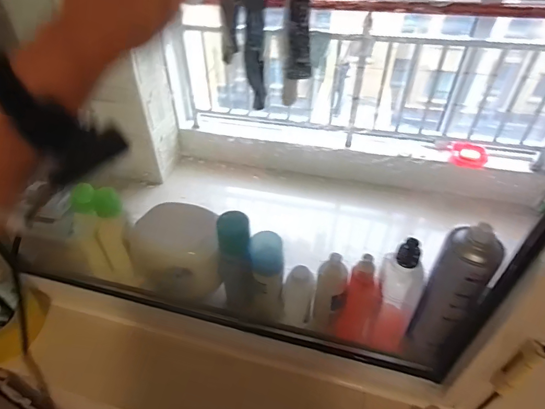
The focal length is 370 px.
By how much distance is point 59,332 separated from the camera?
71.7 centimetres

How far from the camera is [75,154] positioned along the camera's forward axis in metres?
0.298

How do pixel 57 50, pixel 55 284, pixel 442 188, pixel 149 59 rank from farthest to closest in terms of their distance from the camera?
1. pixel 442 188
2. pixel 149 59
3. pixel 55 284
4. pixel 57 50

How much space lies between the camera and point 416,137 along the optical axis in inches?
91.93

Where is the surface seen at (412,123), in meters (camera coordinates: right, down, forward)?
(0.849, -0.494, 2.304)

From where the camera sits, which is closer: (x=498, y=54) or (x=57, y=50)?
(x=57, y=50)

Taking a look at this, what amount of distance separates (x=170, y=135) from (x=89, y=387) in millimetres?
1845

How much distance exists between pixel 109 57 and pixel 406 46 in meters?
2.048

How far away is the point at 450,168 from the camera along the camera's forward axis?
7.871ft

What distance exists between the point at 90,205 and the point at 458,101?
86.02 inches

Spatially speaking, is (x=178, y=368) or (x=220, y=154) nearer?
(x=178, y=368)

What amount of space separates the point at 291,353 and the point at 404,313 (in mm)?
388

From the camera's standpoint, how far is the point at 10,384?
625 millimetres

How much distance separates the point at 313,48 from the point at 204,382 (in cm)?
177.8

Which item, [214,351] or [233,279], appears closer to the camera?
[233,279]

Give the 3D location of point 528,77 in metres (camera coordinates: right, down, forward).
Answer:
(1.404, -0.702, 2.123)

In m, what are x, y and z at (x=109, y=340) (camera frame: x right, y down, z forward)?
(-0.360, 0.300, 0.789)

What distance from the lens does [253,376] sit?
2.988ft

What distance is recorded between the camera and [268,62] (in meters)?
2.196

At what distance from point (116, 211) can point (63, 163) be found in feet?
1.029

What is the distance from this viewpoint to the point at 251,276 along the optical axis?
1.901ft

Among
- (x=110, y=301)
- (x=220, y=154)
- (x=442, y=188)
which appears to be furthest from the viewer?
(x=220, y=154)

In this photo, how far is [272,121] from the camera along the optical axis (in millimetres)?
2490
